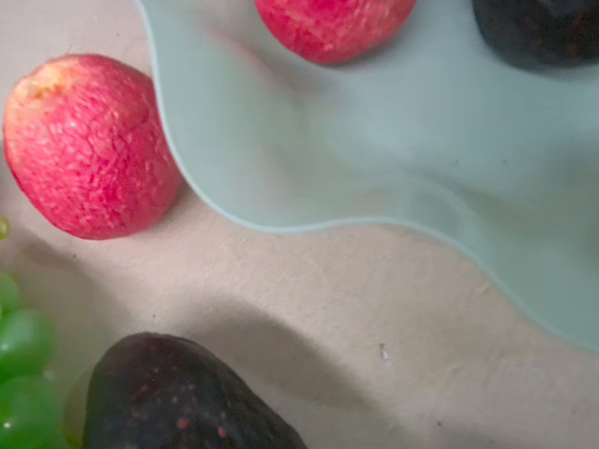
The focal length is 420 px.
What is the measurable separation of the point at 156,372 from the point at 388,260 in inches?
3.24

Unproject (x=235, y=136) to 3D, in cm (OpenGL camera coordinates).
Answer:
(-1.5, 1.9, -9.8)

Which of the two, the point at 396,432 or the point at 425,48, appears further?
the point at 425,48

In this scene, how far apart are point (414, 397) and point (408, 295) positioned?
0.092 ft

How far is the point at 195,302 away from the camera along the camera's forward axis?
0.138 metres

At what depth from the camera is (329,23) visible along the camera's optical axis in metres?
0.136

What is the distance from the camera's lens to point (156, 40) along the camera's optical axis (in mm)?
93

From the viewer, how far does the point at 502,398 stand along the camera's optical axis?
127 millimetres

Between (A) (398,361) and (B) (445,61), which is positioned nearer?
(A) (398,361)

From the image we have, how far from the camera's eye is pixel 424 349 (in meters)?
0.132

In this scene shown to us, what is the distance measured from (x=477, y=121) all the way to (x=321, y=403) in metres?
0.098

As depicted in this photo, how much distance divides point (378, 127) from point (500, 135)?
0.037 meters

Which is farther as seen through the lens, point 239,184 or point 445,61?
point 445,61

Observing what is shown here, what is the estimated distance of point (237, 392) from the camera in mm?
89

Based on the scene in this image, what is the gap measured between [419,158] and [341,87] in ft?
0.118

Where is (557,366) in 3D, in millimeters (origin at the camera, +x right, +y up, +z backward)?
(69, -38, -130)

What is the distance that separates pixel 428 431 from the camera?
0.124 meters

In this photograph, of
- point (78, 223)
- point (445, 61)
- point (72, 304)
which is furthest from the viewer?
point (445, 61)

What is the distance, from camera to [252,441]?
8.0 centimetres

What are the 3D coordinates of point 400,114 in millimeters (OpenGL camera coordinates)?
(32, 34, -156)

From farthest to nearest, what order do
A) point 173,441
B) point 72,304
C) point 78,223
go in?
point 72,304 > point 78,223 > point 173,441

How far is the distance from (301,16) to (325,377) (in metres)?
0.102

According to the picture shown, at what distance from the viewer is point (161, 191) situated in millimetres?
127
